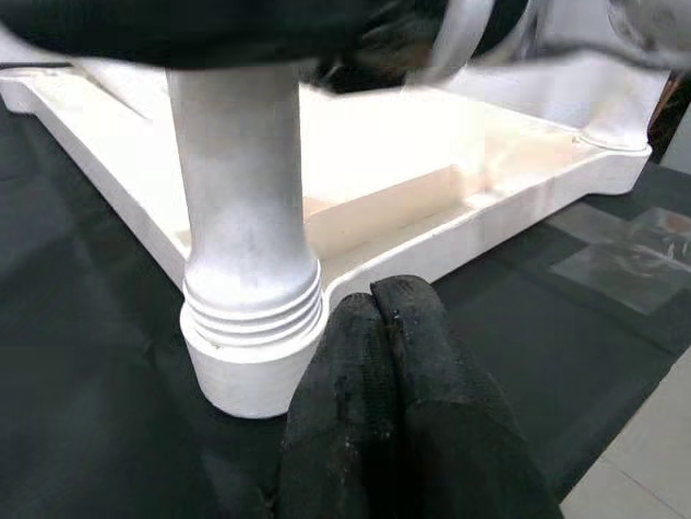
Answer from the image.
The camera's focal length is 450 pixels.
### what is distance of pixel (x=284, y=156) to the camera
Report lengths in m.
0.116 m

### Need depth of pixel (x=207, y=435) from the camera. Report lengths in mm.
157 mm

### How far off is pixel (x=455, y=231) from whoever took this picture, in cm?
22.5 cm

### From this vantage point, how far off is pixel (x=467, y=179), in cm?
32.5 cm

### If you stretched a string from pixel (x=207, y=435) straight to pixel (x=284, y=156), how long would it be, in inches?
4.1 in

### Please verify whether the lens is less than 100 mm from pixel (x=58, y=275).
no

